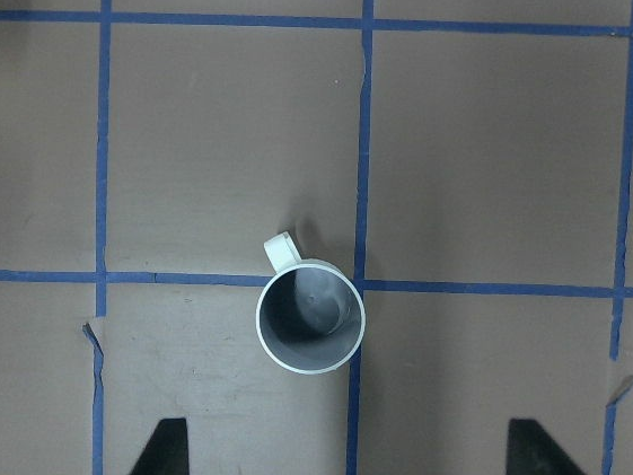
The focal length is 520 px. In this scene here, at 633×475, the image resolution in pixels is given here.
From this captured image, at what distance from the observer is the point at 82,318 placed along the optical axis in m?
0.48

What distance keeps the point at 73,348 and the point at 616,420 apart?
1.671 ft

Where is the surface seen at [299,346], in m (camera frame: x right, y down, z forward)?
(-0.015, 0.094, 0.449)

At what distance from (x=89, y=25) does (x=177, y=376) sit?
0.33 m

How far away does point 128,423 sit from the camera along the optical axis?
1.587ft

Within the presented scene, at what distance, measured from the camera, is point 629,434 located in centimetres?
49.1

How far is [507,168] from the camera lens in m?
0.48

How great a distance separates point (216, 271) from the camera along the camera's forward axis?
1.577ft

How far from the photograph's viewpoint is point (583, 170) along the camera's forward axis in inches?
19.01

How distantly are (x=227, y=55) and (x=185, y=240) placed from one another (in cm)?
17.3

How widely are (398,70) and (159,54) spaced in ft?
0.71

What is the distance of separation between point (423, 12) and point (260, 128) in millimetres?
180

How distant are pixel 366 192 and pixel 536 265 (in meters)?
0.17

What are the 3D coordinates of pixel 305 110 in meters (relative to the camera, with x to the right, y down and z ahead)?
(-0.010, -0.116, 0.477)

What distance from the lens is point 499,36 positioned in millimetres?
478

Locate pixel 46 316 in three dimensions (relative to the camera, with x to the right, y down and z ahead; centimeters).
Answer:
(-25.1, 7.3, 47.9)

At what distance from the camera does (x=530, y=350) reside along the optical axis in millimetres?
487

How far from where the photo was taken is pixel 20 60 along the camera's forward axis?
0.47 meters
